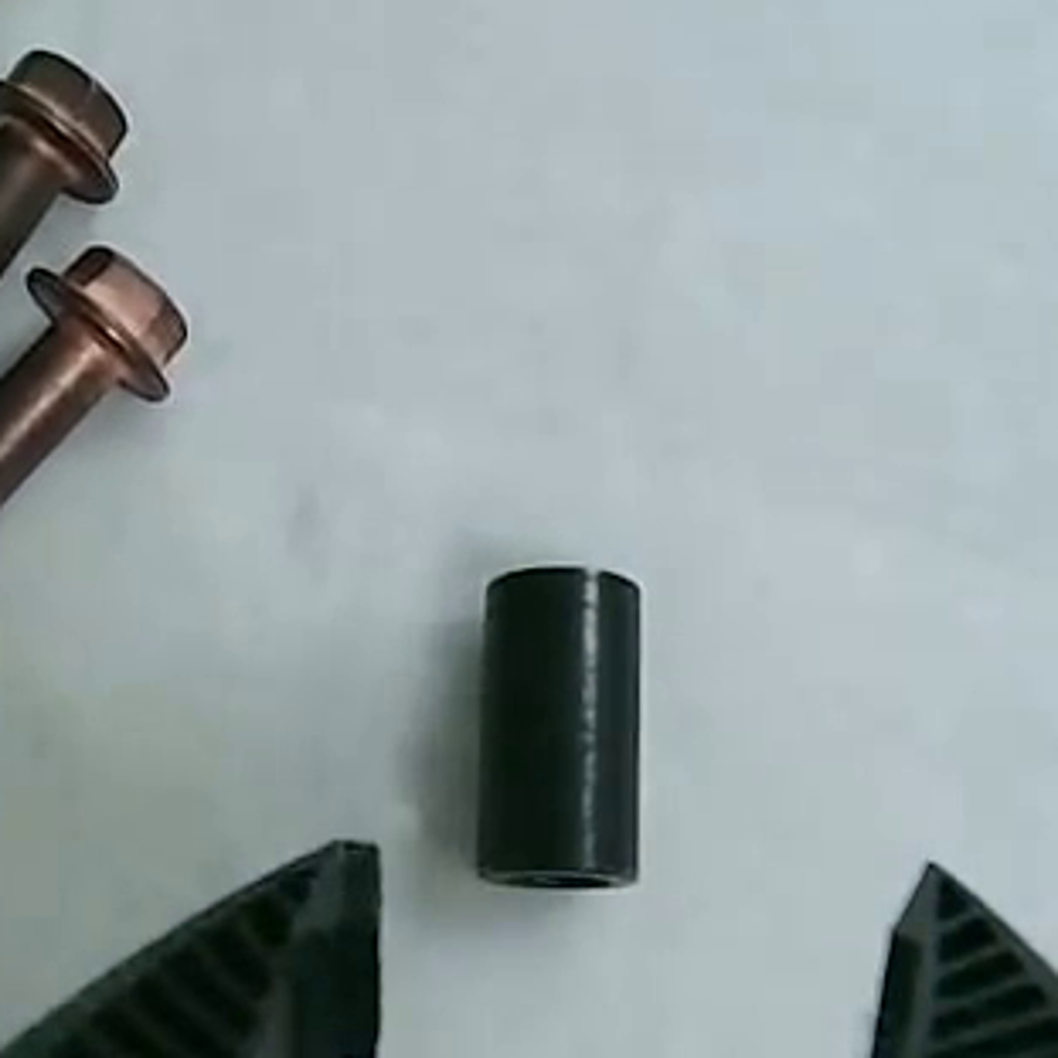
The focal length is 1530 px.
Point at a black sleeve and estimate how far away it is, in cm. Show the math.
Location: (566, 722)
Edges: (556, 566), (556, 886)
Size in pixels = 886 − 566 = 320 px
True size ≈ 3.5 cm
Depth = focal length × true size / size in pixels = 1530 × 3.5 / 320 = 16.7 cm
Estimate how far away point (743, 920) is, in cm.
17.7
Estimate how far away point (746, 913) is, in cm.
17.7
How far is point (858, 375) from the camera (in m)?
0.19
